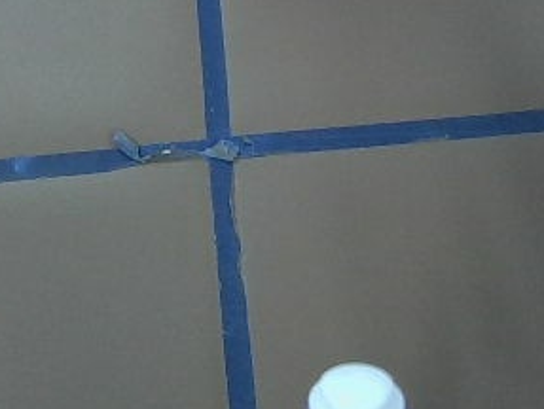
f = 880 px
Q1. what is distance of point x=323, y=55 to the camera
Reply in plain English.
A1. In this image, the depth of point x=323, y=55 is roughly 370 millimeters.

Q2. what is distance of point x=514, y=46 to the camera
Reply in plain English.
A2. In this image, the depth of point x=514, y=46 is roughly 375 millimeters.

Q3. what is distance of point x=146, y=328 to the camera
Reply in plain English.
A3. In this image, the depth of point x=146, y=328 is roughly 331 millimeters.

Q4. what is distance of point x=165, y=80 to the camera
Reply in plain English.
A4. In this image, the depth of point x=165, y=80 is roughly 363 millimeters.

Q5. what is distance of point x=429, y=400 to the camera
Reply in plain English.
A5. In this image, the depth of point x=429, y=400 is roughly 327 millimeters.

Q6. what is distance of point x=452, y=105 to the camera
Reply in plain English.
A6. In this image, the depth of point x=452, y=105 is roughly 365 millimeters.

